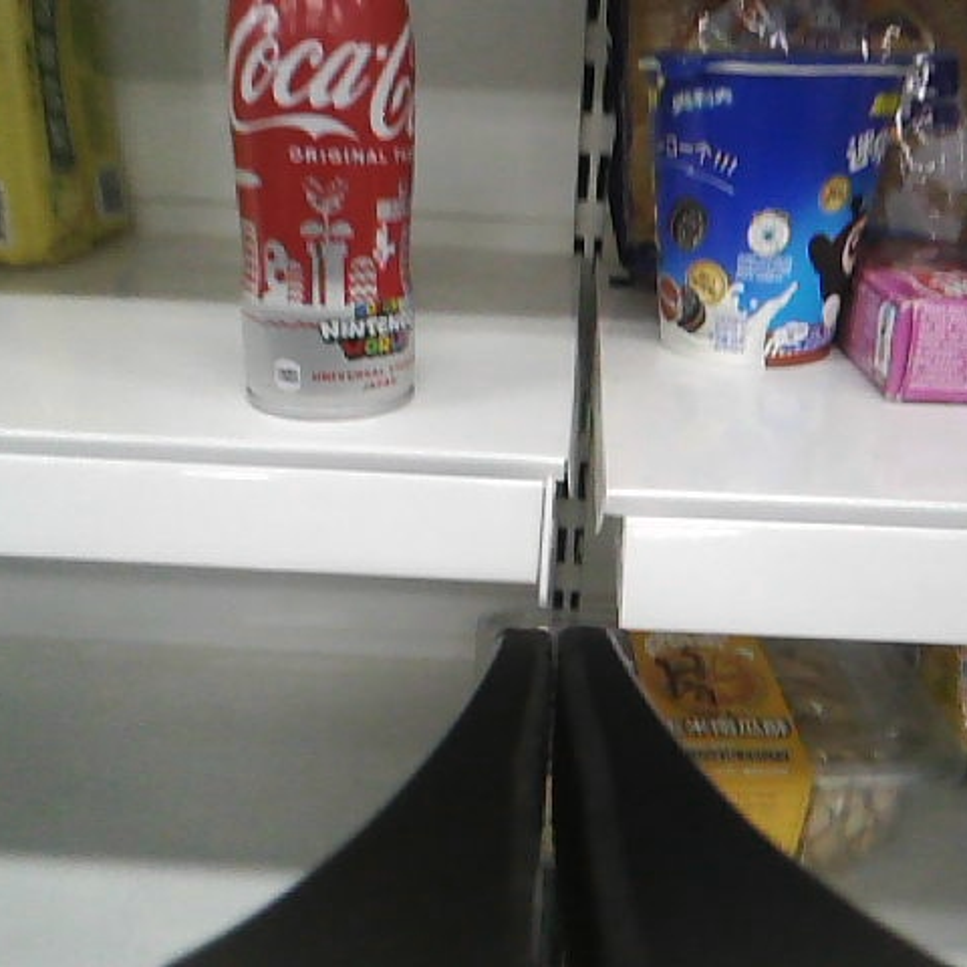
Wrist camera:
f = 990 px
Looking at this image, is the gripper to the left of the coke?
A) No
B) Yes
A

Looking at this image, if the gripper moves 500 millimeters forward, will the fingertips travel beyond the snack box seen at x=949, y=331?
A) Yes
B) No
A

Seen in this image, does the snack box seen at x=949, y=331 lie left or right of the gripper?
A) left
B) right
B

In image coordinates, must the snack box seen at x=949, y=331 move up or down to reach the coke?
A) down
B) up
B

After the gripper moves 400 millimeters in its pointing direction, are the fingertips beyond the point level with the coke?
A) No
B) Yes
B

